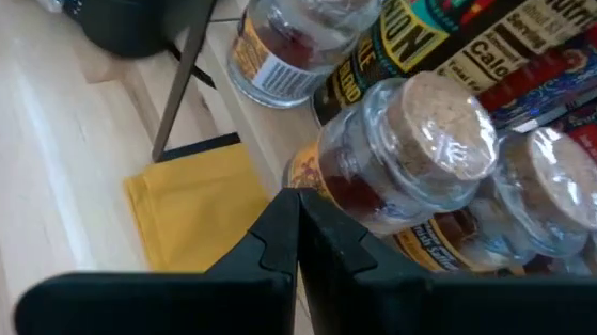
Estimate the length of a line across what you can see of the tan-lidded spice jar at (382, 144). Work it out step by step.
Real size ≈ 3.6 cm
Edges: (347, 108), (445, 210)
Size in the image = √((445 - 347)² + (210 - 108)²) = 141 px
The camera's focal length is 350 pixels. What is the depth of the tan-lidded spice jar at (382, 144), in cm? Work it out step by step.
Depth = focal length · real size / size in the image = 350 · 3.6 / 141 = 8.9 cm
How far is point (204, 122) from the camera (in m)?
0.297
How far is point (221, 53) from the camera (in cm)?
14.3
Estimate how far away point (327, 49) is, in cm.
11.8
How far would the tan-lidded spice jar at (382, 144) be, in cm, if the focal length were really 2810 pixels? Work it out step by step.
Depth = focal length · real size / size in the image = 2810 · 3.6 / 141 = 71.7 cm
